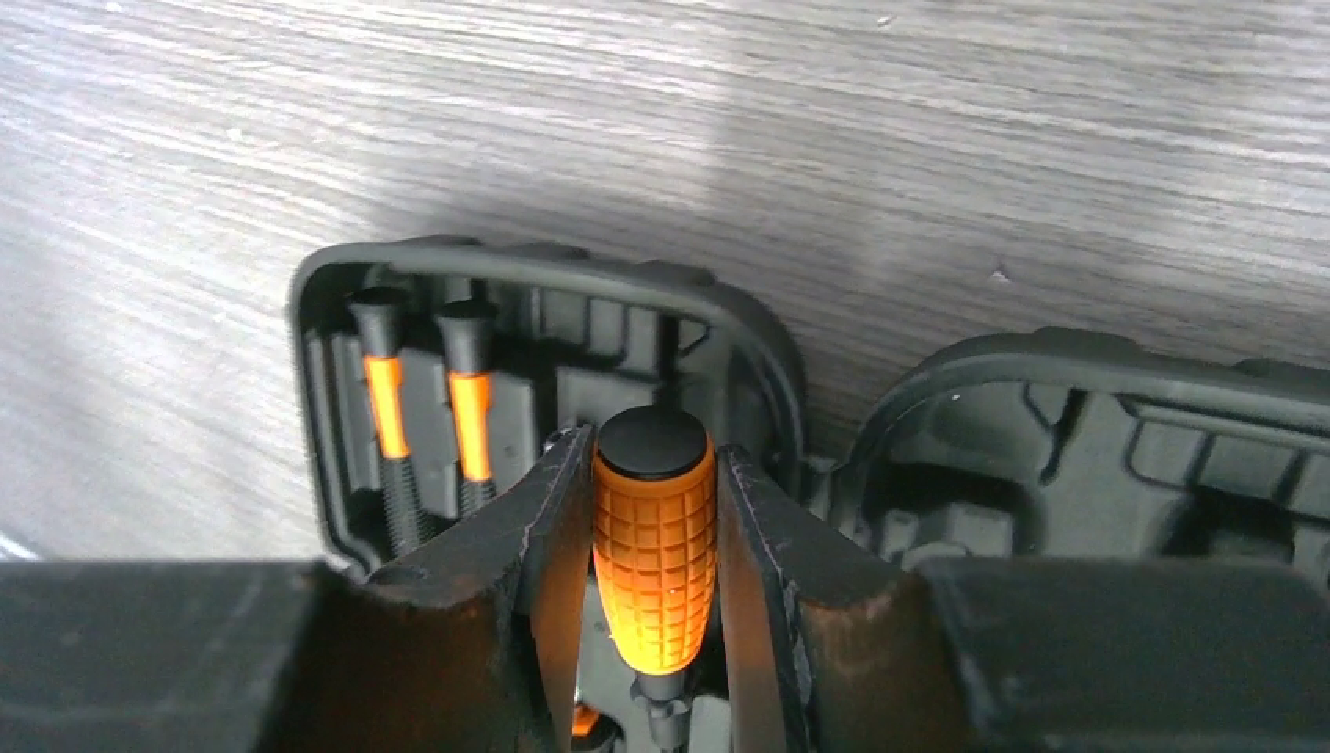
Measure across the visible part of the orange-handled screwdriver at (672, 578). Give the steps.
Physical size ≈ 2.4 cm
Edges: (598, 578), (714, 578)
Apparent size = 714 − 598 = 116 px
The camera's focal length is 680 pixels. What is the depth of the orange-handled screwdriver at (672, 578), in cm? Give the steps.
Distance from the camera = focal length × physical size / apparent size = 680 × 2.4 / 116 = 14.1 cm
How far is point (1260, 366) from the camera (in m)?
0.124
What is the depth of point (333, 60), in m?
0.185
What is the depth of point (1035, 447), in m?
0.139
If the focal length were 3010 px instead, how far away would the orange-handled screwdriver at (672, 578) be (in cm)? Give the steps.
Distance from the camera = focal length × physical size / apparent size = 3010 × 2.4 / 116 = 62.3 cm
